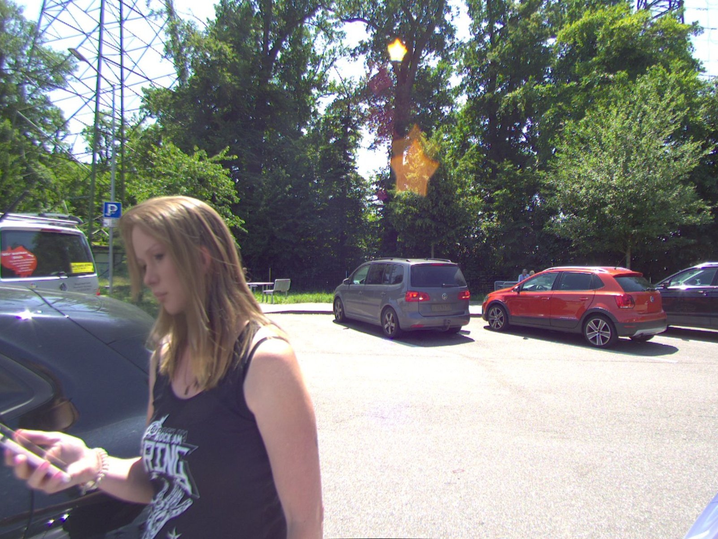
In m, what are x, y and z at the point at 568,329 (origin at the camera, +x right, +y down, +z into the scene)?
(4.20, 1.15, 8.65)

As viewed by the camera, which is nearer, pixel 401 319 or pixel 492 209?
pixel 401 319

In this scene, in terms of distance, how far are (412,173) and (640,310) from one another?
1194 centimetres

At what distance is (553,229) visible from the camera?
19.4 meters

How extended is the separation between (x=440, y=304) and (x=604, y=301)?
3024mm

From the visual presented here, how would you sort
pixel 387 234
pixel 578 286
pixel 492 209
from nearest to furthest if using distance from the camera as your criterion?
pixel 578 286
pixel 387 234
pixel 492 209

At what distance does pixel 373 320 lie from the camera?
394 inches

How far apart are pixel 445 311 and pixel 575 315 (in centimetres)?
251

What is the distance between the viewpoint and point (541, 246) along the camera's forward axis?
23.3 meters

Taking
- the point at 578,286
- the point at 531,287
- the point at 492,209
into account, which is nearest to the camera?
the point at 578,286

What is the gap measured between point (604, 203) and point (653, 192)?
8.09 ft

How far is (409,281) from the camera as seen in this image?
28.7 feet

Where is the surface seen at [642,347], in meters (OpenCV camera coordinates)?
(5.22, 1.37, 7.90)

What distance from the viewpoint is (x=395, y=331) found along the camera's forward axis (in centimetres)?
900

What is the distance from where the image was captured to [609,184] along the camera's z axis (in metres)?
16.5

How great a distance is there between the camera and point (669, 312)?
8138 millimetres

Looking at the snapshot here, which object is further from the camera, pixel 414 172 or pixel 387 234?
pixel 387 234

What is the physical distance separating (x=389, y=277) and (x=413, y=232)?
9.59 metres

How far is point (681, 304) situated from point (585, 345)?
3021 mm

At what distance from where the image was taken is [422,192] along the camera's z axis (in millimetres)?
18214

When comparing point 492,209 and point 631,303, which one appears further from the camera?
point 492,209

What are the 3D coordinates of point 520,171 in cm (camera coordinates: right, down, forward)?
(951, -547, 2538)

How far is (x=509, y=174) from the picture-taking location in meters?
24.8
